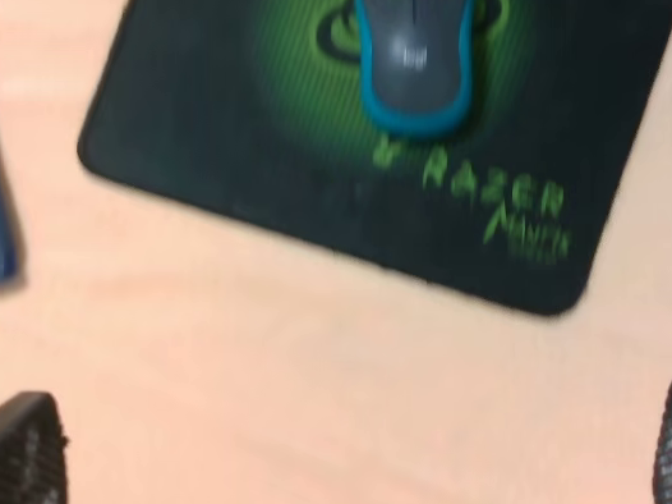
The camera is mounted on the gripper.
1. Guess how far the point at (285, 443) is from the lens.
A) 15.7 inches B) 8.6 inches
A
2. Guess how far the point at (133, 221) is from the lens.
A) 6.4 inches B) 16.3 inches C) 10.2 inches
B
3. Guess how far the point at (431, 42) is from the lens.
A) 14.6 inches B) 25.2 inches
A
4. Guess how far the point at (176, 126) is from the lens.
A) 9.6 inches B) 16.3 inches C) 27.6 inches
B
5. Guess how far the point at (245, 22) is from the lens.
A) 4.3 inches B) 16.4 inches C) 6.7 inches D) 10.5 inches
B
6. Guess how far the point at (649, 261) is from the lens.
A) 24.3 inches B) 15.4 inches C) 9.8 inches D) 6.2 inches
B
